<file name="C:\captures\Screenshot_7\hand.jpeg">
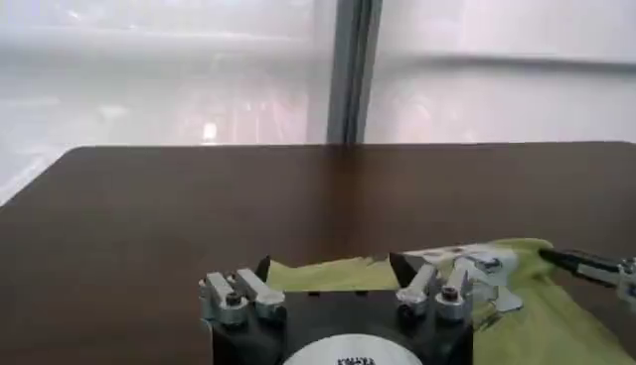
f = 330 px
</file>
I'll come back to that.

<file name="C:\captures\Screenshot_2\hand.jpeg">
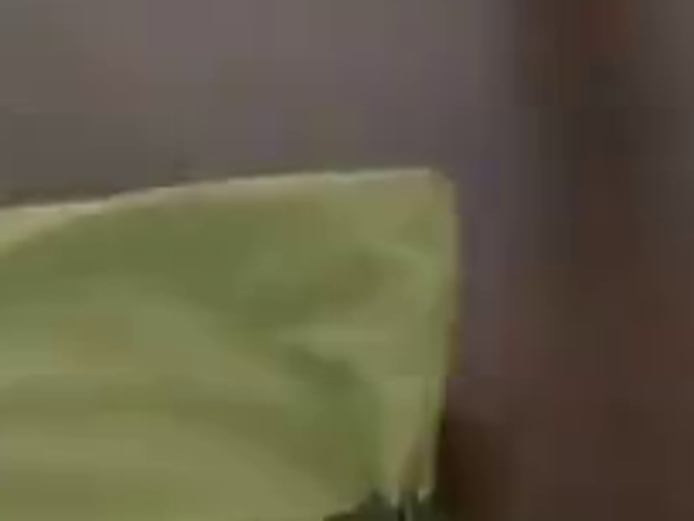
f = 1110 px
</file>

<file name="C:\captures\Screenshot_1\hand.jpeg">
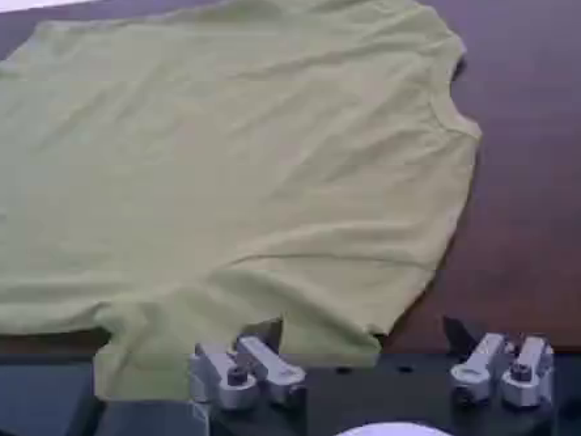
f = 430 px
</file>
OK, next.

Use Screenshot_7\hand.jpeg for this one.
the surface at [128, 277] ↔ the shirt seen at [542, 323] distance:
38.1 cm
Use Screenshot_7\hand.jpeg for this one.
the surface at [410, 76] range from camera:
77.4 cm
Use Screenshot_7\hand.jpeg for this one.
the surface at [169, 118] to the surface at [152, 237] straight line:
42.4 cm
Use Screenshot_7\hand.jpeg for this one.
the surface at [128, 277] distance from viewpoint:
32.4 cm
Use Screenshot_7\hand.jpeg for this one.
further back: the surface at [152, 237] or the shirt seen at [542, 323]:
The surface at [152, 237]
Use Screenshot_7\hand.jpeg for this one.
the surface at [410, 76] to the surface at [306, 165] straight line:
40.2 cm
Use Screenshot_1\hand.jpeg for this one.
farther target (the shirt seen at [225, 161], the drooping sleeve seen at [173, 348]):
The shirt
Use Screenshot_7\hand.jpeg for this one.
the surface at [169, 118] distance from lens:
72.1 cm
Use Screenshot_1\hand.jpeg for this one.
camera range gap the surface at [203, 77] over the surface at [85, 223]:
11.9 cm
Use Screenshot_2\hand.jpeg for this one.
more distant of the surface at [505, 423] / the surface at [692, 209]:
The surface at [692, 209]
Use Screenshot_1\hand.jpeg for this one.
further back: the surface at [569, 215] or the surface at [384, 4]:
The surface at [384, 4]
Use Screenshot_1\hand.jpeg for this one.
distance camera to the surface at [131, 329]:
26.7 cm
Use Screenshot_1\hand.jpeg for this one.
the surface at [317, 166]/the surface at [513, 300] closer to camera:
The surface at [513, 300]
